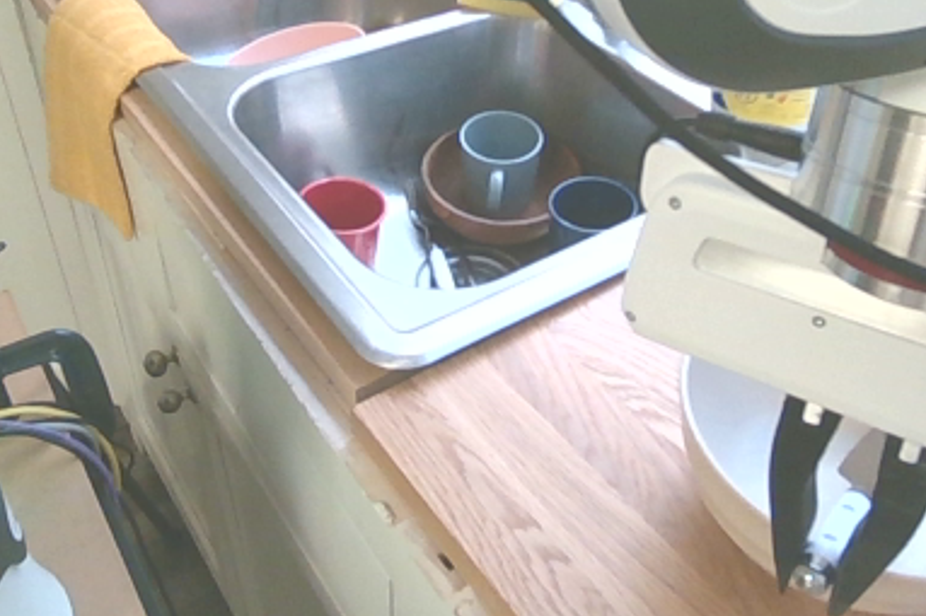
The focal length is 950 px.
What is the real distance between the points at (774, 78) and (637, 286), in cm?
15.2
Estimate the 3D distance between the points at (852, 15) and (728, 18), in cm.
3.0
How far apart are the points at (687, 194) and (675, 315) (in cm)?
5.1
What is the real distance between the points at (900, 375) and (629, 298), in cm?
10.2
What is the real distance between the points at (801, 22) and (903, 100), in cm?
7.8
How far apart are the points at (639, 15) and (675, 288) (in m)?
0.158
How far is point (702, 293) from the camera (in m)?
0.367
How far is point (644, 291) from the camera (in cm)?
38.3
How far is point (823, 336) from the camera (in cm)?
34.1
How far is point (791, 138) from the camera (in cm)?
34.4
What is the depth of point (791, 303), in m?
0.345
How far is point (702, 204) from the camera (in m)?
0.356
